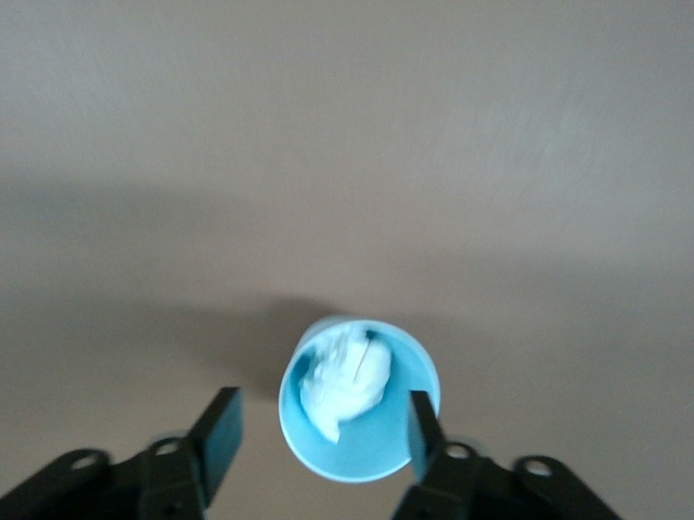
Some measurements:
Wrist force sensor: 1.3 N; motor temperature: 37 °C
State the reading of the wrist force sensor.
1.3 N

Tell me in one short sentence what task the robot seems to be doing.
The gripper seems to be picking up or setting down a container with something white in it.

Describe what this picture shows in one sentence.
Two black gripper fingers are positioned around a light blue cup holding a crumpled white item, on a plain greyish surface.

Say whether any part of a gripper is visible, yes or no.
Yes, two fingers are visible.

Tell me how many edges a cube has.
A cube has twelve edges.

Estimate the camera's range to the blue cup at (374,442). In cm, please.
23.2

